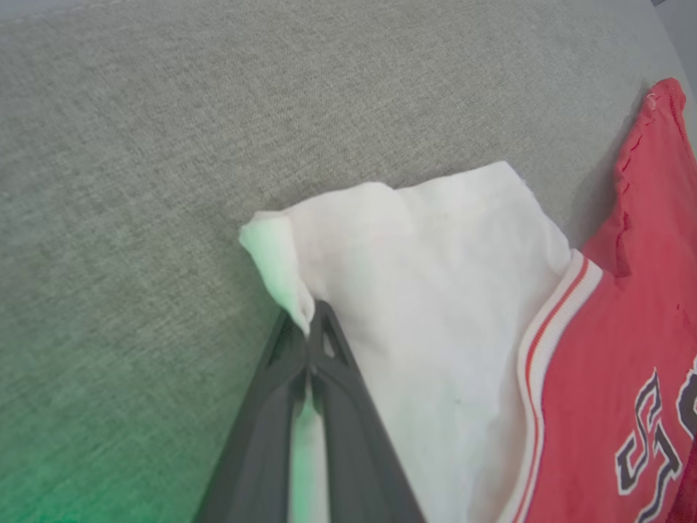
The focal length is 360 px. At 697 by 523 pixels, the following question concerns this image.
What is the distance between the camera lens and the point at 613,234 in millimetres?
202

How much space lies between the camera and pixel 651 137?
10.15 inches

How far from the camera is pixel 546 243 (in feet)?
0.552

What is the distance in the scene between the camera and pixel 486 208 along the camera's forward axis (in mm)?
149

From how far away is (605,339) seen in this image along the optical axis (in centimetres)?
18.1

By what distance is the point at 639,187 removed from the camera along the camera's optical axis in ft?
0.762

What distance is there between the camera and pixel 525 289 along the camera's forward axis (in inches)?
6.21

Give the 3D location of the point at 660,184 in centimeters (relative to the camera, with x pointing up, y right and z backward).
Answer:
(5.1, 20.9, -25.0)

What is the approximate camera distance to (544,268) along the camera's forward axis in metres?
0.166

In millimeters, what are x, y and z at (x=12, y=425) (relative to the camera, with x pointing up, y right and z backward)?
(-39, -79, -74)

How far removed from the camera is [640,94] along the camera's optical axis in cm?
28.2
